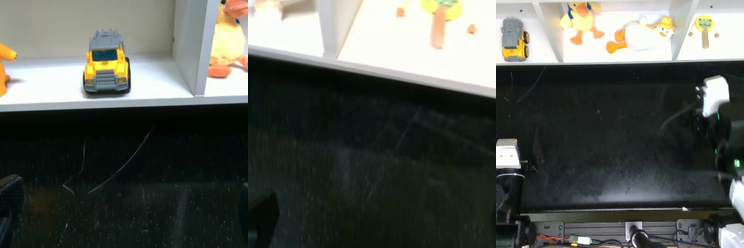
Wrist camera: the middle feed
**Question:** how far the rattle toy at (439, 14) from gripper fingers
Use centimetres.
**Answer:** It's 19.9 centimetres.

